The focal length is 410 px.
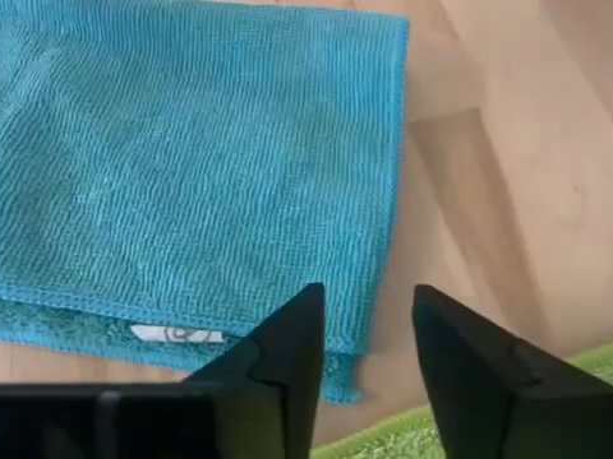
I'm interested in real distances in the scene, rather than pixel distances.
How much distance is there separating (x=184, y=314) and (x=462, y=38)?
0.16 meters

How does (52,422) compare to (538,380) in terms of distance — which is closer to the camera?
(52,422)

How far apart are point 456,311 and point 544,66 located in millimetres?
143

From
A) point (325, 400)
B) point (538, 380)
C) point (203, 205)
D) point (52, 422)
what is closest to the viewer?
point (52, 422)

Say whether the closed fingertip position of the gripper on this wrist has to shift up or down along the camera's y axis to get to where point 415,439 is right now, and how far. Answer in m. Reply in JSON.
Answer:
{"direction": "down", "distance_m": 0.043}

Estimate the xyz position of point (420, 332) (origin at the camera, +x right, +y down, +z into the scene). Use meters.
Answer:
(0.026, 0.024, 0.093)

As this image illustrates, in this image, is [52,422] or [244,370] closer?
[52,422]

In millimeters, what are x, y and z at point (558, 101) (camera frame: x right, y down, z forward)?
(105, -54, 164)

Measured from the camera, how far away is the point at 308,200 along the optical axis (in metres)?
0.15

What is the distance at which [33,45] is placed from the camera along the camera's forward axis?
0.18m

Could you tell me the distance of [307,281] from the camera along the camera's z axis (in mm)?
137

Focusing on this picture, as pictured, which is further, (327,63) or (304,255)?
(327,63)

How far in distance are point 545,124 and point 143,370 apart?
0.575 ft

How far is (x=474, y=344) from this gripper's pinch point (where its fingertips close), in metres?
0.04

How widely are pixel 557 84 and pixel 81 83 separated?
19.9cm

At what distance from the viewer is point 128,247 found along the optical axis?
152mm

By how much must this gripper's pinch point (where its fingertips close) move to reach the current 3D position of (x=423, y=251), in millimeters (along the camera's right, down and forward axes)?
(23, -12, 36)

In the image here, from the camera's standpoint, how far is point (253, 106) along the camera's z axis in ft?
0.56

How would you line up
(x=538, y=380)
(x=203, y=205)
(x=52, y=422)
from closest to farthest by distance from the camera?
(x=52, y=422)
(x=538, y=380)
(x=203, y=205)

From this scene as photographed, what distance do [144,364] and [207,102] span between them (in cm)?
10.3

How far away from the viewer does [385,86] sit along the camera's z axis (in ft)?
0.55

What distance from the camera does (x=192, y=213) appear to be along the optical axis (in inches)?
6.11

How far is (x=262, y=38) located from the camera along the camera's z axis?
177 millimetres

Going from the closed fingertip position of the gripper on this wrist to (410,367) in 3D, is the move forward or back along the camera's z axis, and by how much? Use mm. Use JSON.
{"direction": "forward", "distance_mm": 23}

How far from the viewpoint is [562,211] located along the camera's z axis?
0.15 m

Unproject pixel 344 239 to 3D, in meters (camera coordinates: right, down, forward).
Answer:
(0.014, 0.003, 0.146)

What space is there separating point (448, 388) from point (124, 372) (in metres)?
0.10
